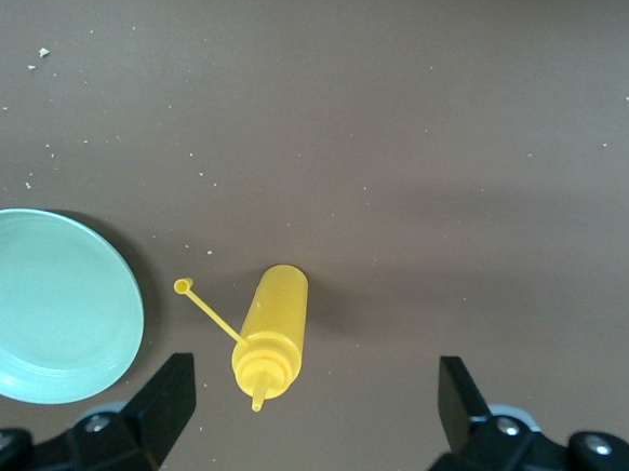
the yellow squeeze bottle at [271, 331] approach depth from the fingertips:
12.4 centimeters
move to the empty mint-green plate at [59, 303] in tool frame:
27.3 centimeters left, then 5.8 centimeters down, then 24.5 centimeters forward
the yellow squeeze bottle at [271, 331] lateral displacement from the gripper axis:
4.2 centimeters left
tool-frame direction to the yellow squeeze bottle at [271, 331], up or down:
down
